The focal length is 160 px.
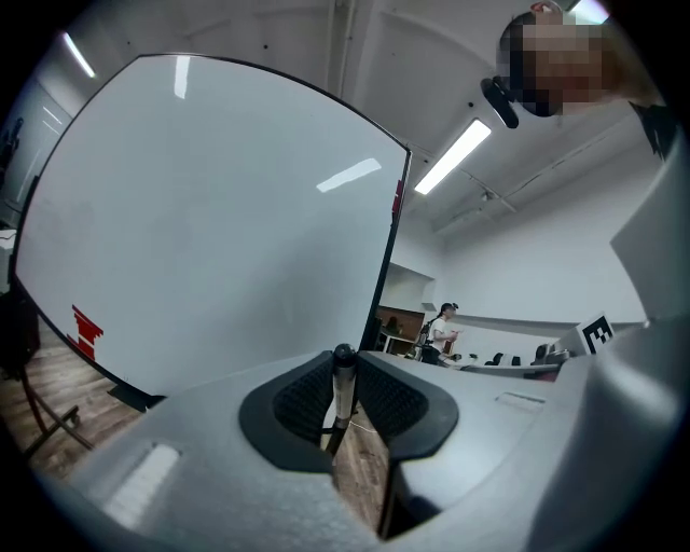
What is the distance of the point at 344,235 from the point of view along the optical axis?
0.365 meters

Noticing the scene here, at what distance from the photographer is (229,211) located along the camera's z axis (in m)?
0.261

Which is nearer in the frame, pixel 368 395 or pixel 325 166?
pixel 368 395

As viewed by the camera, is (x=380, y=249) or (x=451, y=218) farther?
(x=451, y=218)

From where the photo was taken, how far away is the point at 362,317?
1.250 feet

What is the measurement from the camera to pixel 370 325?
1.257 ft

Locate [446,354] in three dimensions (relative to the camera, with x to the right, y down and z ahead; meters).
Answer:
(1.715, 1.334, 2.282)

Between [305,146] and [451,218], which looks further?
[451,218]

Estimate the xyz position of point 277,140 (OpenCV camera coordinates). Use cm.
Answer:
(-15.0, -30.4, 29.4)

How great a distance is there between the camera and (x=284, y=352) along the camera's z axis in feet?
0.989

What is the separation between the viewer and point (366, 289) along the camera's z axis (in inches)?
15.22

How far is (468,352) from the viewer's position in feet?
6.802

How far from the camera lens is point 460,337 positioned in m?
2.332

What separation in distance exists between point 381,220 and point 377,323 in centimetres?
26.7

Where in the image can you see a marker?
[341,397]

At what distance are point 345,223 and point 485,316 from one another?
278.1cm

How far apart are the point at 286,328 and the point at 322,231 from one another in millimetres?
216

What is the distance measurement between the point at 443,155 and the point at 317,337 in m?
2.128
